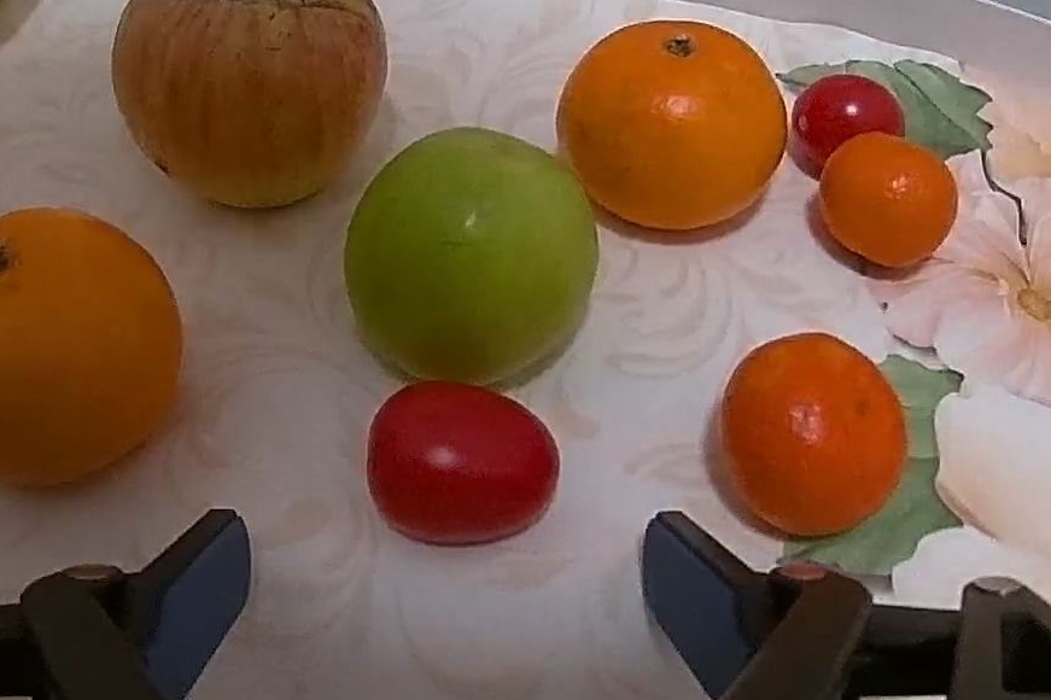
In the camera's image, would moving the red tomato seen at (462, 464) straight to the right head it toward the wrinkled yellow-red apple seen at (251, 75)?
no
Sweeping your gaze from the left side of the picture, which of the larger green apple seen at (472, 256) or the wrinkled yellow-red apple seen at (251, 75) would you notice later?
the larger green apple
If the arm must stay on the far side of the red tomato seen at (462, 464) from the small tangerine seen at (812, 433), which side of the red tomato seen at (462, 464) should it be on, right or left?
left
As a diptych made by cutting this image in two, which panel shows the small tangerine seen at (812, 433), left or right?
right
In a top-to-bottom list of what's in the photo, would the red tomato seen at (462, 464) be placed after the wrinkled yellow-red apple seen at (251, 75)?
yes
